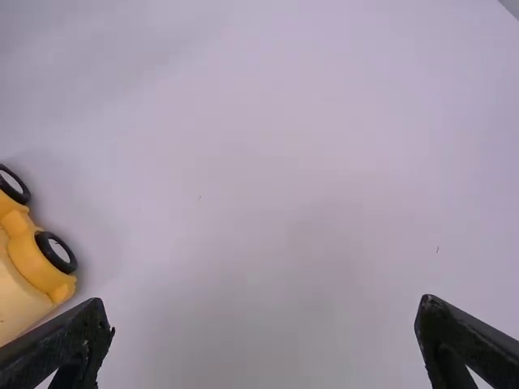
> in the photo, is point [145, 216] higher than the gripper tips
Yes.
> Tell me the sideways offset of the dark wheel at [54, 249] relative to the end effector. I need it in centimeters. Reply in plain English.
Relative to the jaws, the side-to-side position of the dark wheel at [54, 249] is 10.9 centimeters to the left.
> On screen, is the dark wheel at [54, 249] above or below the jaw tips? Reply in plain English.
In the picture, the dark wheel at [54, 249] is above the jaw tips.
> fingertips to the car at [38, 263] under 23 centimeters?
Yes
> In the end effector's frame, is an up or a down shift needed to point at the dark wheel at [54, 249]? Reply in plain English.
To aim directly at the dark wheel at [54, 249], the end effector must shift, in its own frame, down.
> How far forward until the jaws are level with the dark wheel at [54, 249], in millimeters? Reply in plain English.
The approach-axis offset between the TCP and the dark wheel at [54, 249] is 67 millimeters.
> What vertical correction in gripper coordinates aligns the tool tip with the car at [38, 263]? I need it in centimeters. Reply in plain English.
The TCP, moving up or down in the gripper frame to center on the car at [38, 263], needs to go 2.2 centimeters down.
